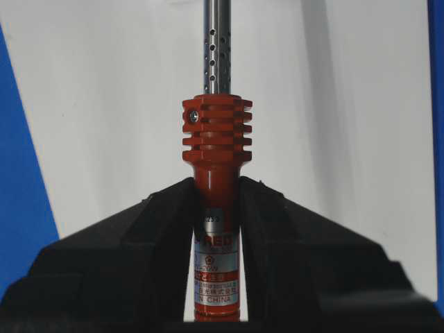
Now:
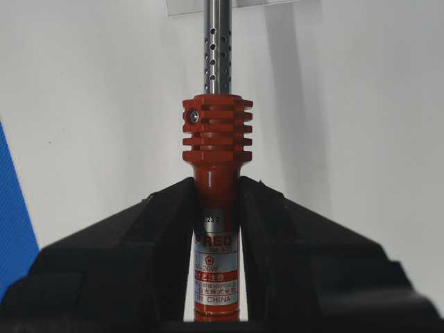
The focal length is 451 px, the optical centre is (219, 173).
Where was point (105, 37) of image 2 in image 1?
[112, 21]
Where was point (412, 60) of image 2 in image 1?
[382, 38]
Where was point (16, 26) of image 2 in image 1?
[36, 11]
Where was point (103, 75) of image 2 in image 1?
[111, 54]
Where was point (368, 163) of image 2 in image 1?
[347, 131]
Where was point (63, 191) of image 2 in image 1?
[75, 159]
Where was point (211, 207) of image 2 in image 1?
moved
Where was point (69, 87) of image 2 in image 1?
[81, 65]
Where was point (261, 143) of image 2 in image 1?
hidden
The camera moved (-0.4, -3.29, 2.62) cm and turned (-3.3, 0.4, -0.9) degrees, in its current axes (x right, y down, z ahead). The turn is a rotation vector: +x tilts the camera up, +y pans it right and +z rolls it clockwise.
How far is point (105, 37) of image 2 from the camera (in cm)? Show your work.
Same point in image 1: (112, 21)
Lens distortion: small
With the camera's turn undone = (112, 21) rotated by (3.3, -0.4, 0.9) degrees = (109, -11)
Shift in y = -11 - 37 = -48 px
Pixels from centre = -11 - 173 = -184 px
Depth = (focal length × move down - pixels from centre × move ahead) / shift = (451 × (-3.29) - (-184) × 2.62) / (-48) = (-1483.79 - (-482.08)) / (-48) = -1001.71 / (-48) = 20.9 cm
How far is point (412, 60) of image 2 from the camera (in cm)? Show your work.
Same point in image 1: (382, 38)
Lens distortion: small
With the camera's turn undone = (382, 38) rotated by (3.3, -0.4, 0.9) degrees = (384, 12)
Shift in y = 12 - 60 = -48 px
Pixels from centre = 12 - 173 = -161 px
Depth = (focal length × move down - pixels from centre × move ahead) / shift = (451 × (-3.29) - (-161) × 2.62) / (-48) = (-1483.79 - (-421.82)) / (-48) = -1061.97 / (-48) = 22.1 cm
